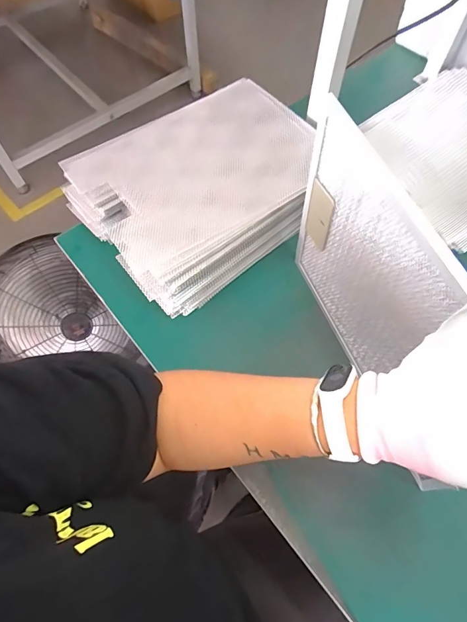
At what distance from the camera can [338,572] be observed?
1.998ft

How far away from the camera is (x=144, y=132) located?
24.23 inches

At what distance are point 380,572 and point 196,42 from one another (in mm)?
1944

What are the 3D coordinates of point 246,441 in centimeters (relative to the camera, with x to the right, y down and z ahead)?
(1.1, 11.0, 32.1)

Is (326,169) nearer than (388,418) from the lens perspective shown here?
No

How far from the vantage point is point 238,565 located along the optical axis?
522 mm

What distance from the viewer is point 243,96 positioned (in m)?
0.641

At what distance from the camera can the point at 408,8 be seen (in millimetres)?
746

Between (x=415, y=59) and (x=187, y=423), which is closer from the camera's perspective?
(x=187, y=423)

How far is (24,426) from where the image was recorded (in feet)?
0.819

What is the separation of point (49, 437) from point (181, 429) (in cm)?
11.7

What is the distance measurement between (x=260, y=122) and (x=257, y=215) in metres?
0.190

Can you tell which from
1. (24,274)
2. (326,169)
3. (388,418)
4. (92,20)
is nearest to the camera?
(388,418)

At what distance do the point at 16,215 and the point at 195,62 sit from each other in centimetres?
99.8

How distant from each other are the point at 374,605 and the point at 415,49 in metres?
0.991

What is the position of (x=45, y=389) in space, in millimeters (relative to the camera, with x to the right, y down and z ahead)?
(-138, 58, 284)

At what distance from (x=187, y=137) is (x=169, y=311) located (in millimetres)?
273

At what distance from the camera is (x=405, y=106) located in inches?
27.03

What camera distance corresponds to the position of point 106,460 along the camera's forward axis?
297mm

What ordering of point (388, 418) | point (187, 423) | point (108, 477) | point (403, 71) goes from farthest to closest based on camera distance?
point (403, 71) > point (187, 423) > point (108, 477) > point (388, 418)

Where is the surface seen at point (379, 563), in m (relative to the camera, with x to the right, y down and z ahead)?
(0.230, 0.398, 0.595)

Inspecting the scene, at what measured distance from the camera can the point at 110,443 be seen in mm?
297
